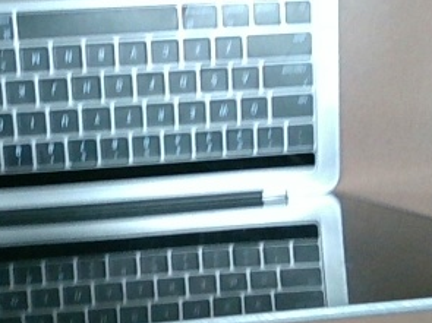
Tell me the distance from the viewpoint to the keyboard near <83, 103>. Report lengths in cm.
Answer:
32.0 centimetres from the camera.
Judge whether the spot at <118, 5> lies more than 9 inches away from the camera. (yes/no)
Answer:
Yes.
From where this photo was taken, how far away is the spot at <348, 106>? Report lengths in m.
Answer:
Maybe 0.364 metres.
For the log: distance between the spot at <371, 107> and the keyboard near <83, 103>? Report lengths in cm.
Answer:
Roughly 17.8 centimetres in a straight line.
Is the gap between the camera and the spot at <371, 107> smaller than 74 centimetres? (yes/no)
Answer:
Yes.
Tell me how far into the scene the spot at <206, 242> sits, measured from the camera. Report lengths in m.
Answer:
Estimated at 0.308 metres.
